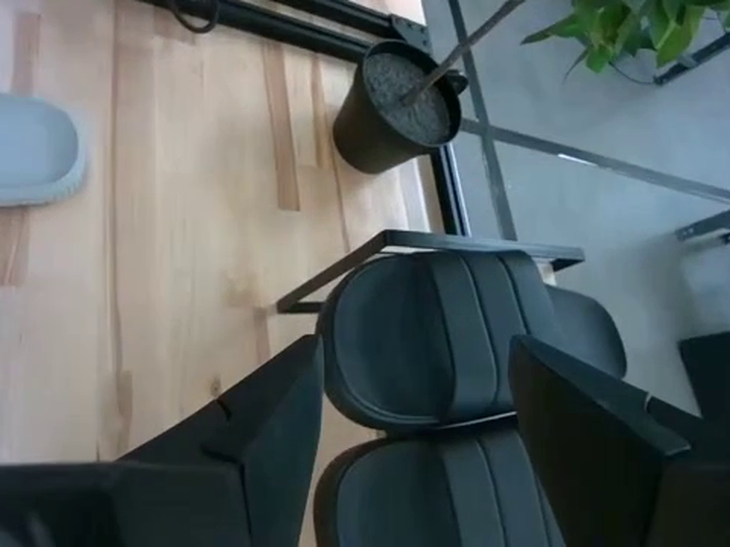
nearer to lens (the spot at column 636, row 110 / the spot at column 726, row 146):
The spot at column 636, row 110.
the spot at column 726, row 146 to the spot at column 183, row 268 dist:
436 centimeters.
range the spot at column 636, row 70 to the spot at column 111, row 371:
370 centimeters.
